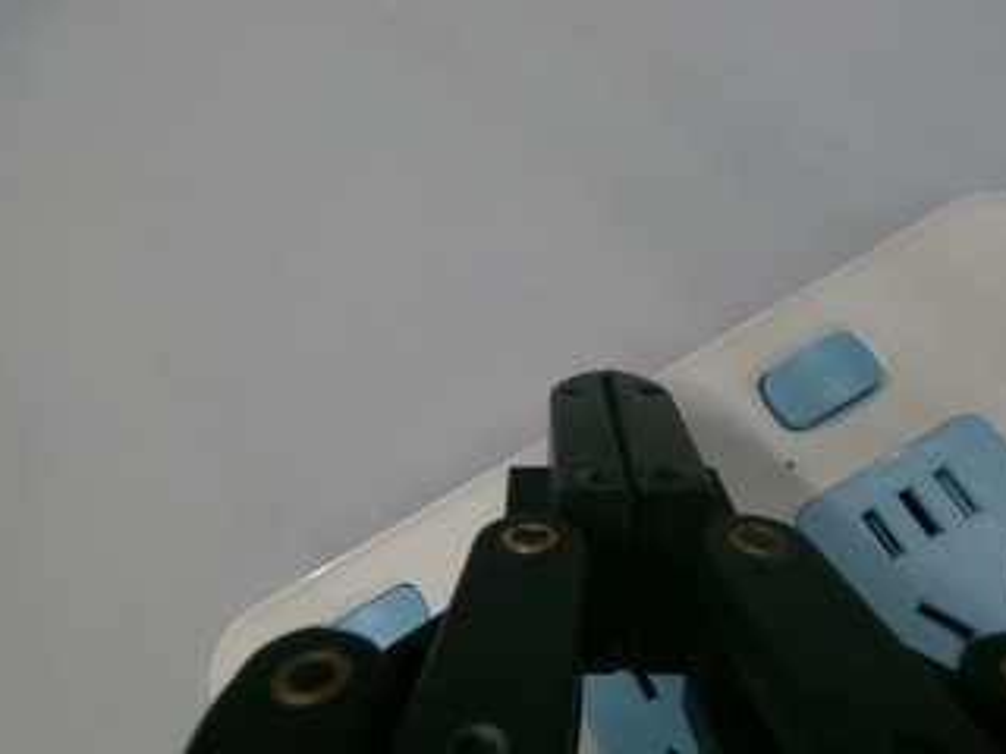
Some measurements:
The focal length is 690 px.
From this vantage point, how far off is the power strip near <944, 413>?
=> The range from the camera to the power strip near <944, 413> is 10.6 centimeters.
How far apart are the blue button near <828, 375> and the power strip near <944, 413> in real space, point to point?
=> The distance of the blue button near <828, 375> from the power strip near <944, 413> is about 1.8 centimeters.
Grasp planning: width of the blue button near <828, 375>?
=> Width-wise, the blue button near <828, 375> comes in at 1.1 centimeters.
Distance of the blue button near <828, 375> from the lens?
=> The depth of the blue button near <828, 375> is 11.1 centimeters.
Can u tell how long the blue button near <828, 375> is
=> Measured end to end, the blue button near <828, 375> is approximately 1.8 centimeters.
